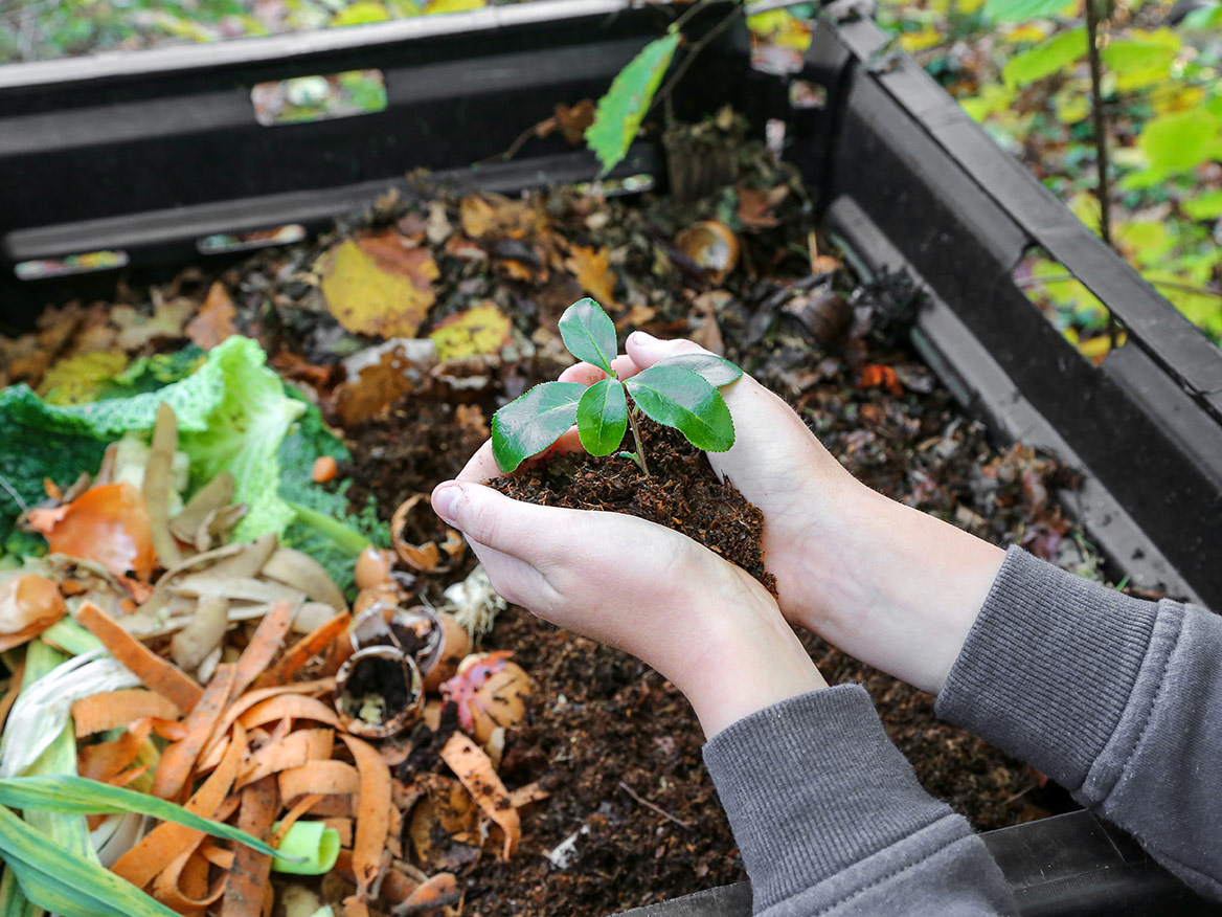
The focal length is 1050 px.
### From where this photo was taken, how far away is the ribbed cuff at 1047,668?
about 16.5 inches

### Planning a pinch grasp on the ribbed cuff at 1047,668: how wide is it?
about 3.0 inches

